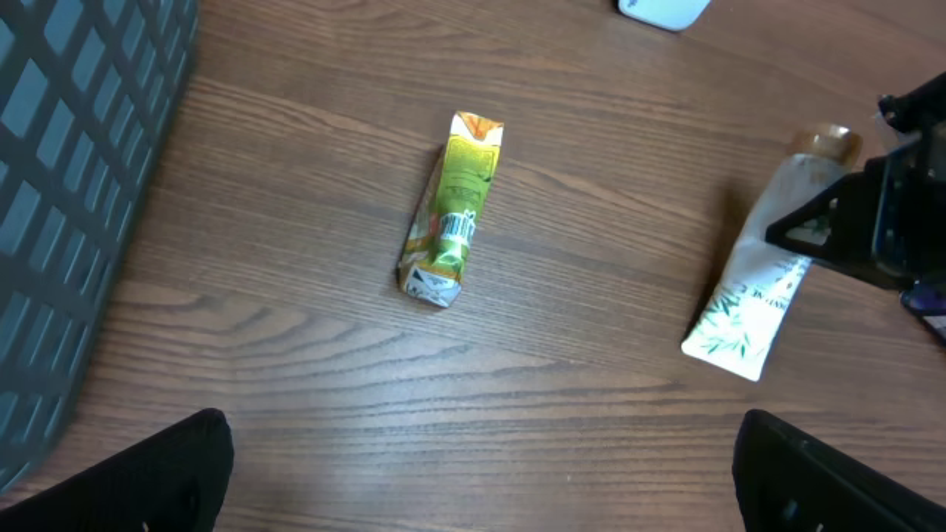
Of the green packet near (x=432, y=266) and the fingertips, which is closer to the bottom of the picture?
The fingertips.

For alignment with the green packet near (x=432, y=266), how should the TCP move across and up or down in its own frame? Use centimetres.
Left 2.7 centimetres / down 6.4 centimetres.

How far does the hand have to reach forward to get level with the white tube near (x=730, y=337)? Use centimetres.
~25.9 centimetres.

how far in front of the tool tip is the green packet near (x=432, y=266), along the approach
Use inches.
~8.2 inches.

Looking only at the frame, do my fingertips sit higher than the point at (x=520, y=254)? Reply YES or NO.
NO.

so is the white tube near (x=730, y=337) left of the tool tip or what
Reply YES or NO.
NO.

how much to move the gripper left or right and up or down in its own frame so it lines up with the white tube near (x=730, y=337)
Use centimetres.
Right 21.2 centimetres / down 15.4 centimetres.

